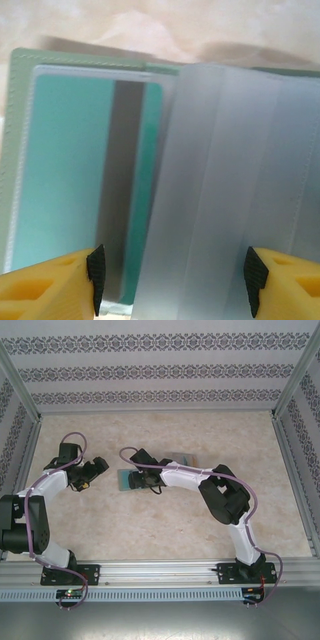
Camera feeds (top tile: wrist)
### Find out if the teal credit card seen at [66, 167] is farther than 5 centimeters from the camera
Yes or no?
yes

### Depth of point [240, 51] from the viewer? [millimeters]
102 millimeters

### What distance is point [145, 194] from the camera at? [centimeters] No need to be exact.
10 centimeters

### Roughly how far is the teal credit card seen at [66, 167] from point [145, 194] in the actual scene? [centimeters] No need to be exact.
4 centimeters

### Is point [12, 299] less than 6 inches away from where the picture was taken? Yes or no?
yes

